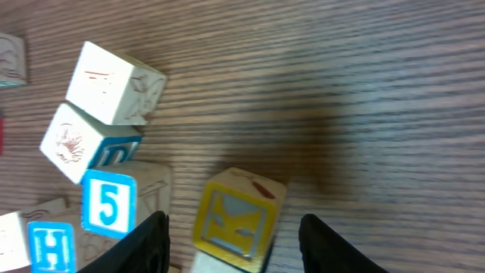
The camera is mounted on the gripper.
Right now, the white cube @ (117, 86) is 8.1 cm from the gripper tips.
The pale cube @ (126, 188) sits 11.0 cm from the camera.
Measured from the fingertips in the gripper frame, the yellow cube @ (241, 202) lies 0.1 cm to the right, 0.9 cm up and 0.3 cm forward.
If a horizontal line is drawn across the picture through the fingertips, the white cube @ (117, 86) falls above it.
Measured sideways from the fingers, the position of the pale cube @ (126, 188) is 5.1 cm to the left.
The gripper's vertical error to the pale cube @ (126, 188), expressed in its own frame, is 0.4 cm up.
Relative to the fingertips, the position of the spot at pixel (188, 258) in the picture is lower.
